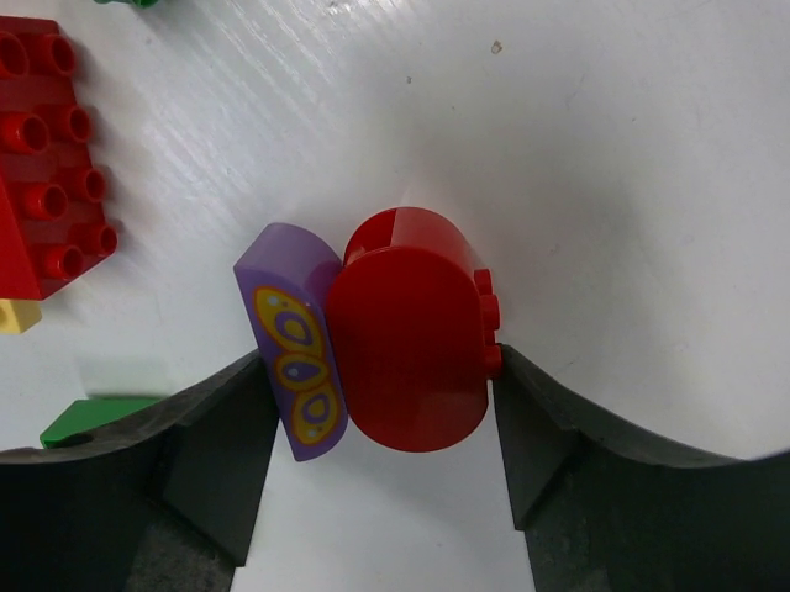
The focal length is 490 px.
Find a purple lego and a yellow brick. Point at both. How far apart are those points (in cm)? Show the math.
Purple lego: pixel (286, 271), depth ≈ 11.8 cm
Yellow brick: pixel (20, 315), depth ≈ 13.9 cm
Difference across the image ≈ 8.3 cm
Depth difference = 13.9 - 11.8 = 2.1 cm
Straight-line distance = √(difference across the image² + depth difference²) = √(8.3² + 2.1²) = 8.6 cm
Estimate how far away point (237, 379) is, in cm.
10.9
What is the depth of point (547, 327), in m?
0.153
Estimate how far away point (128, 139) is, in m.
0.131
